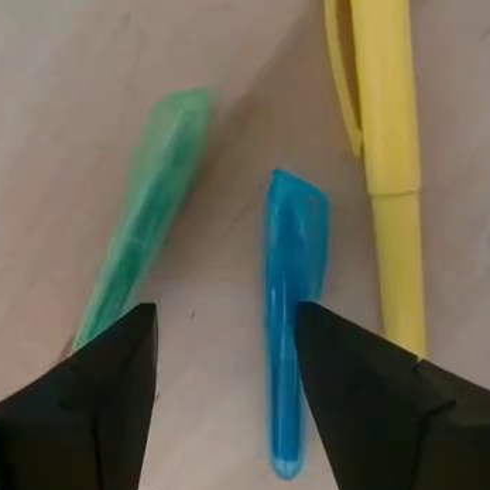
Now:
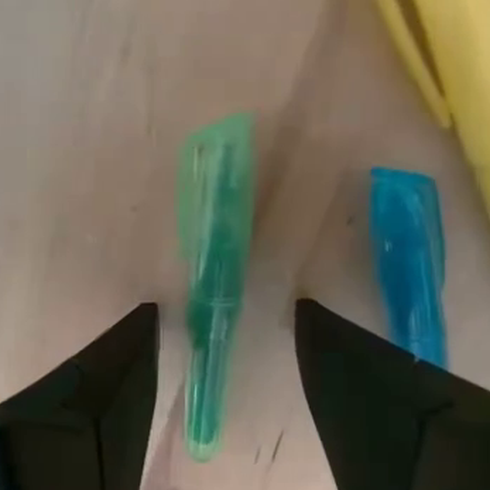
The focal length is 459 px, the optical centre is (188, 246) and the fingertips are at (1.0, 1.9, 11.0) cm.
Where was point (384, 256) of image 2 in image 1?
[270, 251]
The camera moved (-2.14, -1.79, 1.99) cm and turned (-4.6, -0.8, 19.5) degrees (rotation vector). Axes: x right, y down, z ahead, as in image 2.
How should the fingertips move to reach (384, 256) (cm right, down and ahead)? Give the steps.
Same point in image 1: (270, 251)
Lens distortion: small
Without the rotation = (270, 251) rotated by (4.6, 0.8, -19.5) degrees = (268, 186)
Shift in x = 268 - 384 = -116 px
Pixels from centre = 268 - 188 = 80 px
Depth = (focal length * move right - pixels from centre * move ahead) / shift = (459 * (-2.14) - 80 * 1.99) / (-116) = (-982.26 - 159.2) / (-116) = -1141.46 / (-116) = 9.8 cm
Right of the camera = (x - centre x) * depth / focal length = (384 - 188) * 9.8 / 459 = 4.2 cm
Down from the camera = (y - centre y) * depth / focal length = (256 - 246) * 9.8 / 459 = 0.2 cm
Offset = (right, down, depth) - fingertips = (4.2, 0.2, 9.8) - (1.0, 1.9, 11.0) = (3.2, -1.7, -1.2) cm
Between the fingers? no
